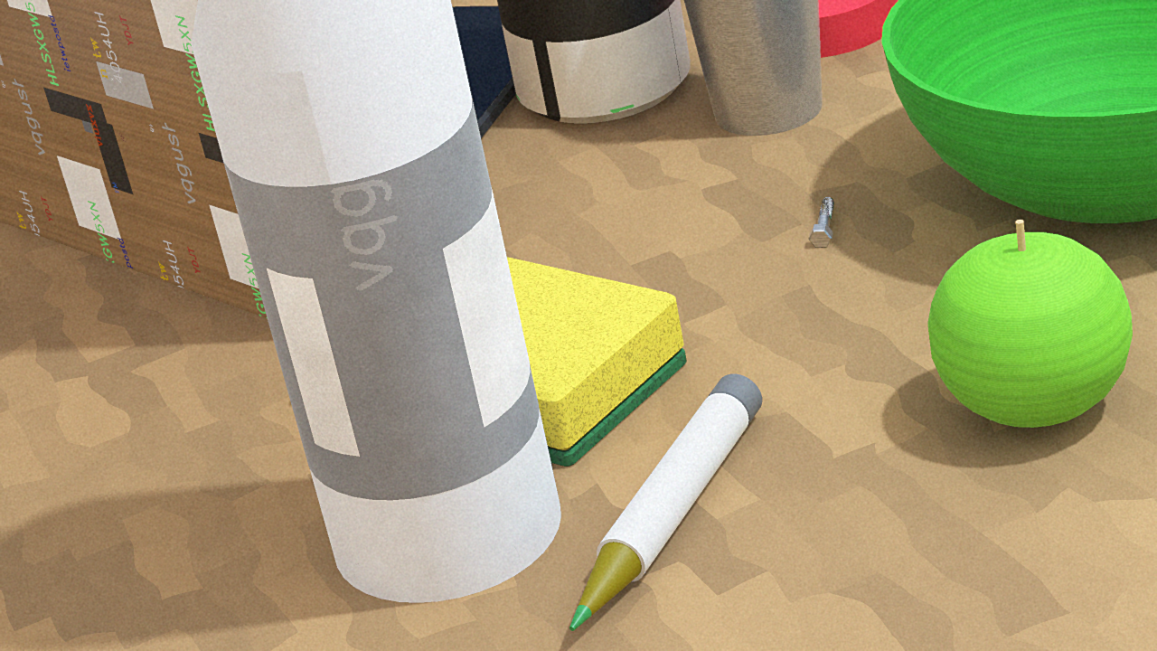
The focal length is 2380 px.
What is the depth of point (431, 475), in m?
0.73
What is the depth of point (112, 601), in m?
0.78
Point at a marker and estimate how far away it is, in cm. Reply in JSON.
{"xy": [669, 492], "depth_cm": 75.3}
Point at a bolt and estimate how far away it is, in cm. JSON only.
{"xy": [823, 225], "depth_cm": 89.9}
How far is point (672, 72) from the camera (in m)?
1.03
